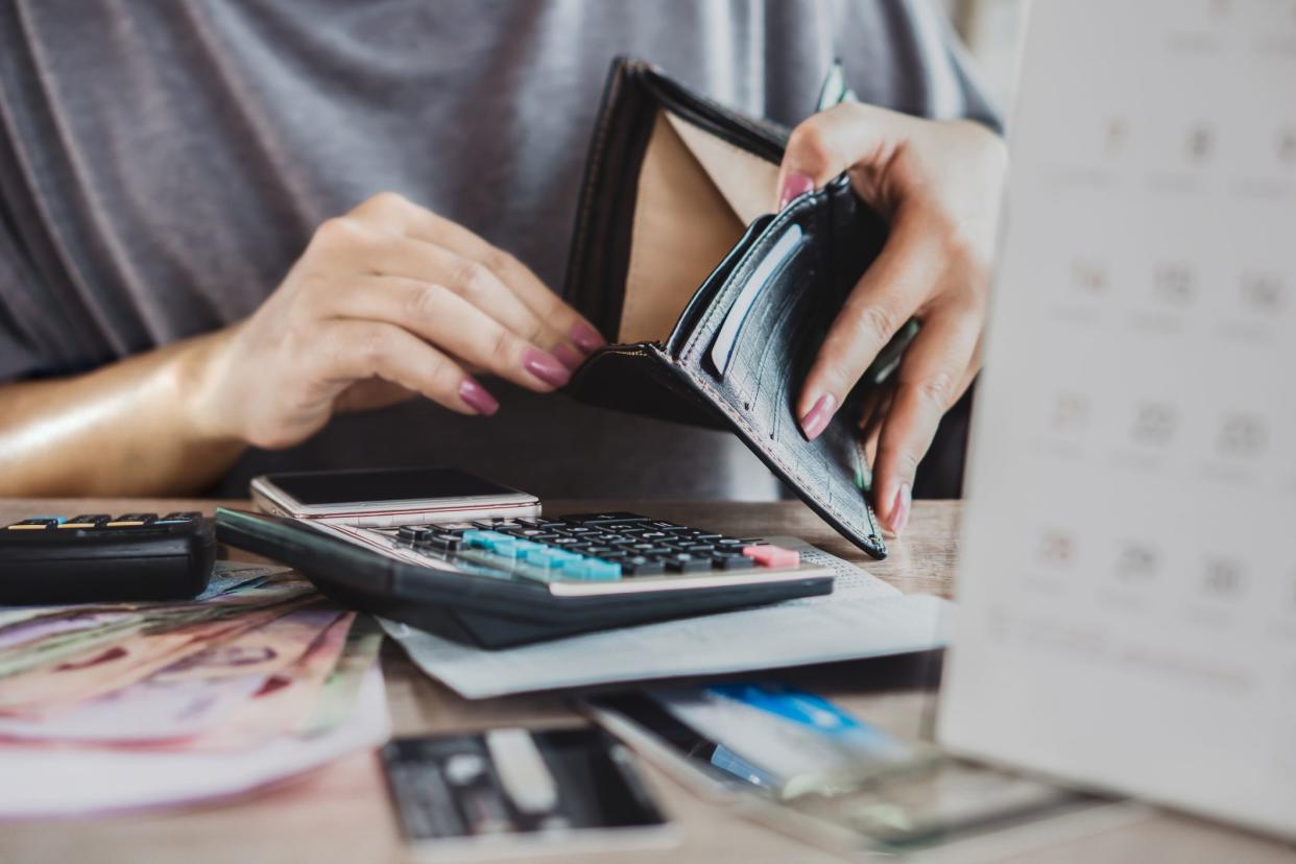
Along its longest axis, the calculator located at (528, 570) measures 17.7cm.
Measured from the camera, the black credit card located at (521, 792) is 32.5cm away.
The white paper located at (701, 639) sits 40.9cm from the camera.
